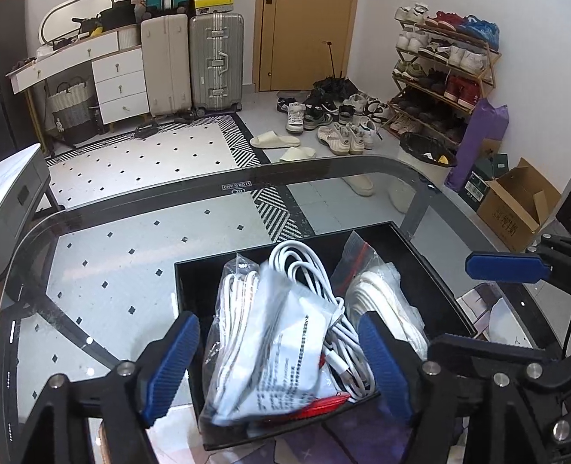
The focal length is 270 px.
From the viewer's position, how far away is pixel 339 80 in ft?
6.732

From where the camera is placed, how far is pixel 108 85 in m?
1.210

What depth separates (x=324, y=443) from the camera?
0.141m

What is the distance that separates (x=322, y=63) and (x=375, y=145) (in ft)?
3.982

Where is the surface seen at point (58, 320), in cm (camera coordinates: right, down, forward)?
(-36.3, 13.6, 28.6)

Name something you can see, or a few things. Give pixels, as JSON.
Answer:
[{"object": "printed sachet", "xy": [281, 363]}]

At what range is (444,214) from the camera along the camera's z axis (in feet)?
1.272

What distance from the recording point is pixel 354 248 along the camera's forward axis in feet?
0.625

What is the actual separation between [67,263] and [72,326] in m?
0.567

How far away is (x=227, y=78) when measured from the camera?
149.3 cm

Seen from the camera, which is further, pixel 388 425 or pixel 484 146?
pixel 484 146

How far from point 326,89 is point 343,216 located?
151.7 cm

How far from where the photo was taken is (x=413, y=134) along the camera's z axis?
988 mm

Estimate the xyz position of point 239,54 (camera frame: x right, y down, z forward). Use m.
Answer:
(-0.284, -1.148, 1.407)

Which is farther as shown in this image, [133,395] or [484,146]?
[484,146]

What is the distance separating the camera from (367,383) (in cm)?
14.2

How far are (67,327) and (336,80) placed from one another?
8.032 ft

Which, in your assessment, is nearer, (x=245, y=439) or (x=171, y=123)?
(x=245, y=439)
